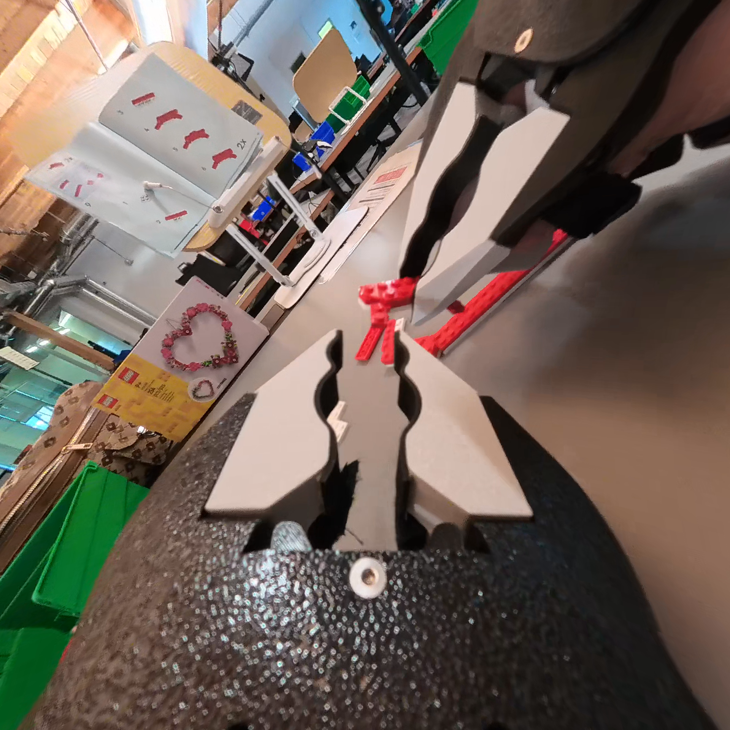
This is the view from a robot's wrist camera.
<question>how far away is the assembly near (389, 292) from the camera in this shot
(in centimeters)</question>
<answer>15.9cm.</answer>
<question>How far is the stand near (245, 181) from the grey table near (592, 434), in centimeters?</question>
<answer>Looks like 52.6cm.</answer>
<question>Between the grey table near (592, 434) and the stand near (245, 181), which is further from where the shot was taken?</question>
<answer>The stand is further.</answer>
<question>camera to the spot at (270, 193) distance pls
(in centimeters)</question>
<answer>Close to 352.2cm.</answer>
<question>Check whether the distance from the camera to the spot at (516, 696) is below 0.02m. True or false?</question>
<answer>false</answer>
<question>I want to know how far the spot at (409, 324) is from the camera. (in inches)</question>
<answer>Roughly 10.2in from the viewpoint.</answer>
